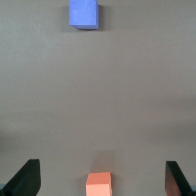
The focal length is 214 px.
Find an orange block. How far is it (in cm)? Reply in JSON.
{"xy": [98, 189], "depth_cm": 54.1}
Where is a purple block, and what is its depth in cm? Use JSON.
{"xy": [84, 13], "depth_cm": 47.5}
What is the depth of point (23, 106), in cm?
56.6
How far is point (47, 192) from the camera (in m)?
0.601
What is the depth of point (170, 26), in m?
0.539
